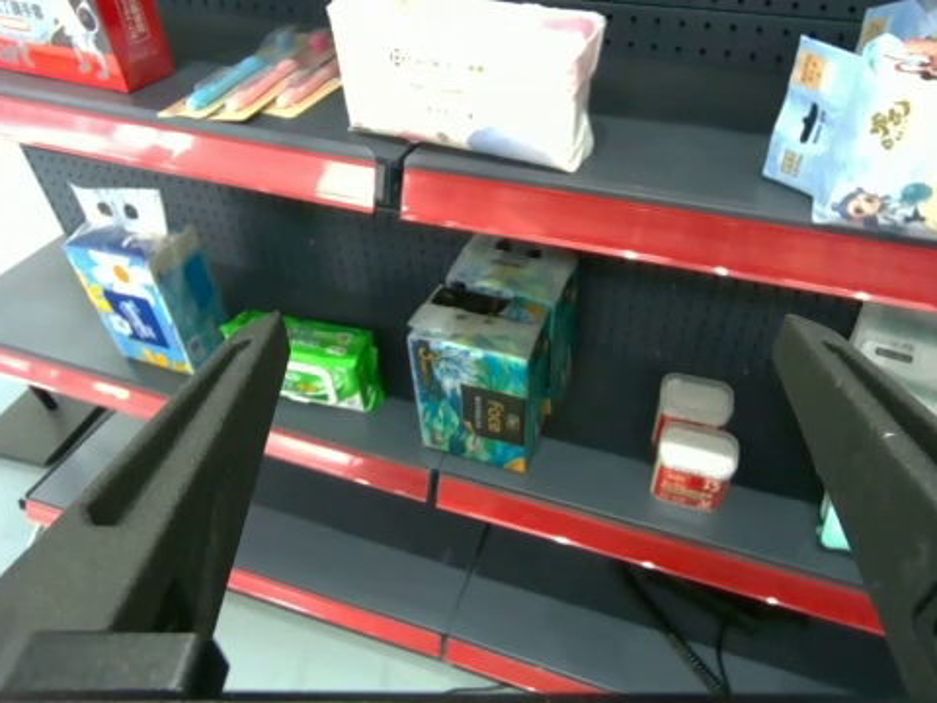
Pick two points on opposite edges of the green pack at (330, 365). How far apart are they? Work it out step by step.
True size ≈ 9.4 cm
Opposite edges: (325, 403), (337, 326)
Size in pixels = √((337 − 325)² + (403 − 326)²) = 78 px
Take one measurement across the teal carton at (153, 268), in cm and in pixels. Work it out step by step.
True size ≈ 15.3 cm
Opposite edges: (92, 302), (198, 244)
Size in pixels = √((198 − 92)² + (302 − 244)²) = 121 px
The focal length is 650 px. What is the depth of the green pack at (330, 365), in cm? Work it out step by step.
Depth = focal length × true size / size in pixels = 650 × 9.4 / 78 = 78.3 cm
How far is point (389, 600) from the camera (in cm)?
96.1
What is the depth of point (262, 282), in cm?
92.0
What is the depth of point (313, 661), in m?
0.979
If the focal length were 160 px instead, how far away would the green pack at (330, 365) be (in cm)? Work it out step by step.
Depth = focal length × true size / size in pixels = 160 × 9.4 / 78 = 19.3 cm
